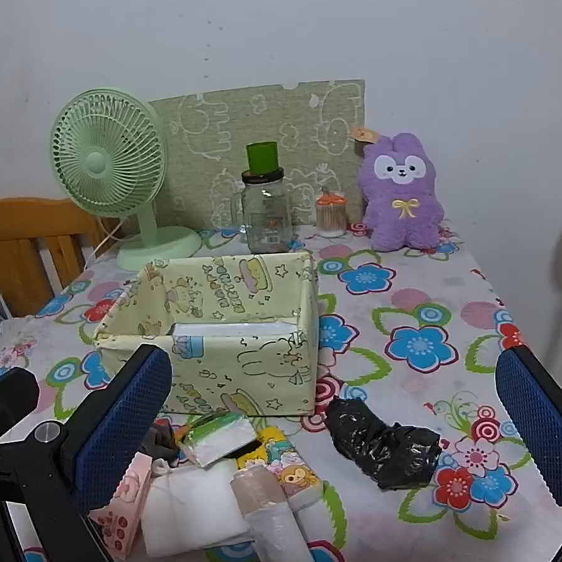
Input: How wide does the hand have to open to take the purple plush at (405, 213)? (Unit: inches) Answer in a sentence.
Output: Measured across, the purple plush at (405, 213) comes to 4.7 in.
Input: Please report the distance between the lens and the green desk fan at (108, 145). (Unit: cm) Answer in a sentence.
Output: Measured from the camera, the green desk fan at (108, 145) is 50.3 cm away.
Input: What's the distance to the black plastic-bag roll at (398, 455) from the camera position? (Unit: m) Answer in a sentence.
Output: The range from the camera to the black plastic-bag roll at (398, 455) is 0.247 m.
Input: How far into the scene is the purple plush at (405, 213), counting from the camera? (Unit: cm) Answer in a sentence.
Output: The purple plush at (405, 213) sits 63.2 cm from the camera.
